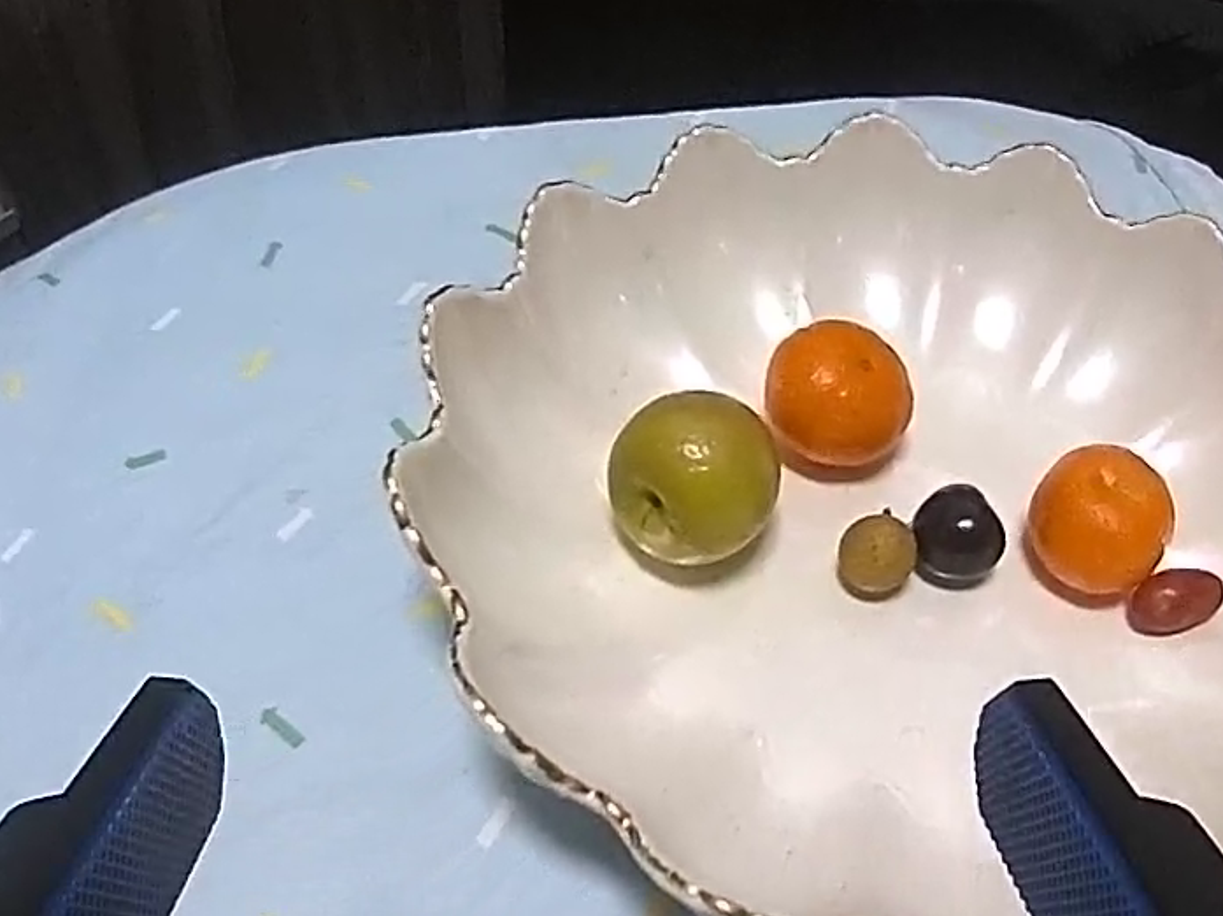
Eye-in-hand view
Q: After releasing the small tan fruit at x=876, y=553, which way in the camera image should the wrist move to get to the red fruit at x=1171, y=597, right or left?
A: right
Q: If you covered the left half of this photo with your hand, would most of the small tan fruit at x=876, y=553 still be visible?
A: yes
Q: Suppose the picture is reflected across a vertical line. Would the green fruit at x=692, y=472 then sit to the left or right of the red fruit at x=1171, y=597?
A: right
